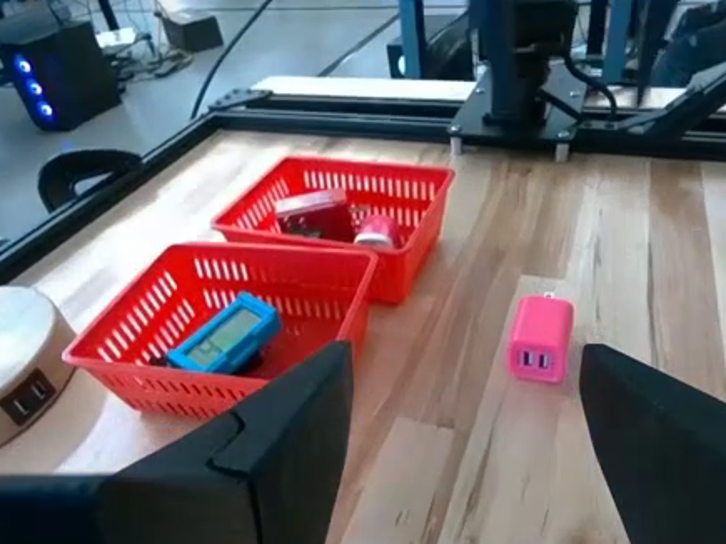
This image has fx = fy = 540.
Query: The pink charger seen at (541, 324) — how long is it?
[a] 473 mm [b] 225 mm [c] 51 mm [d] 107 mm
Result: c
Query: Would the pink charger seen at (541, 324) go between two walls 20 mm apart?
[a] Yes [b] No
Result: b
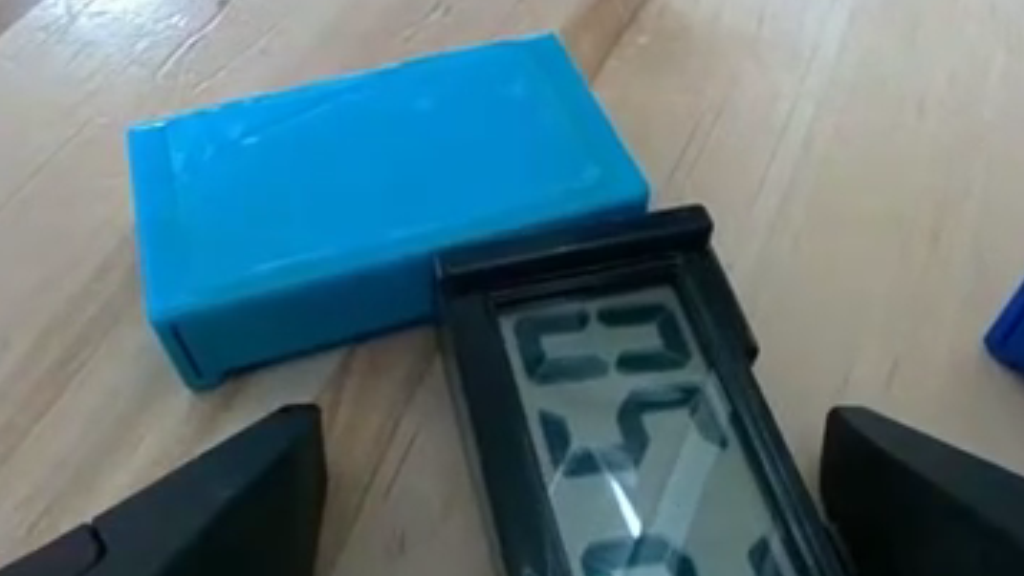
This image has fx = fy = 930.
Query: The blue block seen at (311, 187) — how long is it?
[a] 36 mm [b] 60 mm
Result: b
